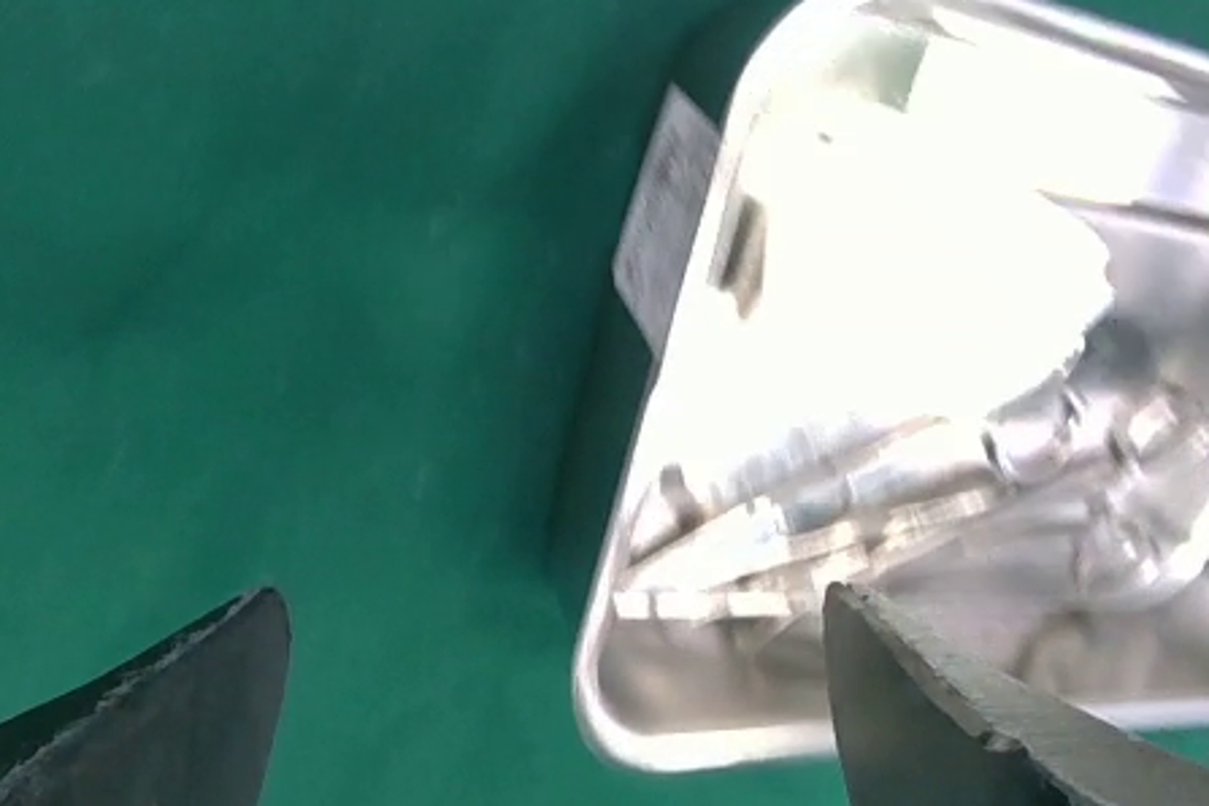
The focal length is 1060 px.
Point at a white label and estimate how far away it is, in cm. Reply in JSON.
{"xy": [680, 166], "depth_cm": 18.5}
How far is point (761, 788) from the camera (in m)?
0.305
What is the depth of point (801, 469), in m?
0.253
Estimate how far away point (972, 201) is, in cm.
22.8
